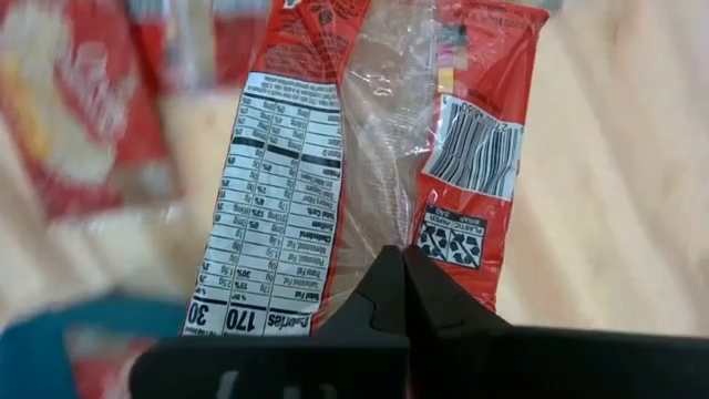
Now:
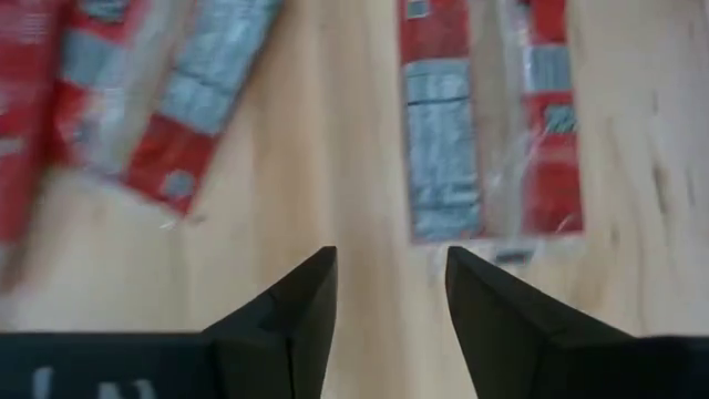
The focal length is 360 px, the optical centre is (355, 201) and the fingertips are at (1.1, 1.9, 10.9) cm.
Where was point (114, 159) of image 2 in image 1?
[203, 69]
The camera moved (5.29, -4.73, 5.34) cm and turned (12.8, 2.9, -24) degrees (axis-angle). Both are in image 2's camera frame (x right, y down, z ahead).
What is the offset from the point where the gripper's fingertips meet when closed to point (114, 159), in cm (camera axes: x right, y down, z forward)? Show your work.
Match in image 1: (203, 69)
Lens distortion: small
Corrected for the turn = (203, 69) rotated by (-12.8, -2.9, 24) degrees = (241, 101)
Parallax in x = 241 - 114 = 127 px
Pixels from centre = 241 - 355 = -114 px
Depth = (focal length × move right - pixels from centre × move ahead) / parallax = (360 × 5.29 - (-114) × 5.34) / 127 = (1904.4 - (-608.76)) / 127 = 2513.16 / 127 = 19.8 cm
Right of the camera ≈ -13.4 cm
Down from the camera ≈ -2.4 cm
Offset = (right, down, depth) - fingertips = (-13.4, -2.4, 19.8) - (1.1, 1.9, 10.9) = (-14.5, -4.3, 8.9) cm
Is that point where the fingertips would close? no
